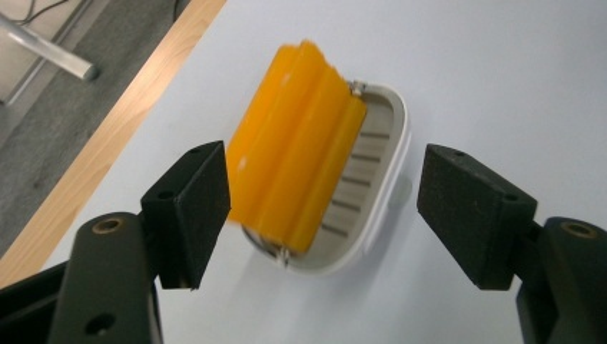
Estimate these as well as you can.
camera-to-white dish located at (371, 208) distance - 18 centimetres
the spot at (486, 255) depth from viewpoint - 8 centimetres
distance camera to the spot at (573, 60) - 23 centimetres
